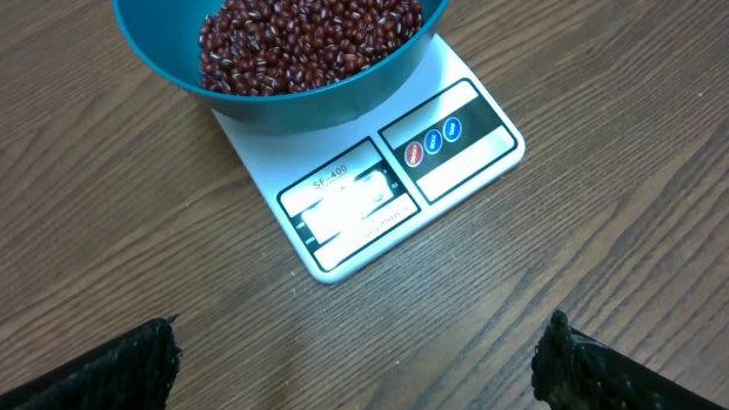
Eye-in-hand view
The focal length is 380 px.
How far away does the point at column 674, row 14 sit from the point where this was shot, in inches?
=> approx. 10.6 inches
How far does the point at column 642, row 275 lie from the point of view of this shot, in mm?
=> approx. 218 millimetres
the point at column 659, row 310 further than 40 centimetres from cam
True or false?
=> false
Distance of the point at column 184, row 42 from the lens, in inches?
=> approx. 8.6 inches
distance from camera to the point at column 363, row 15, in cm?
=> approx. 22.6 centimetres
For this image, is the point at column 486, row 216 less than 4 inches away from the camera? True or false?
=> false
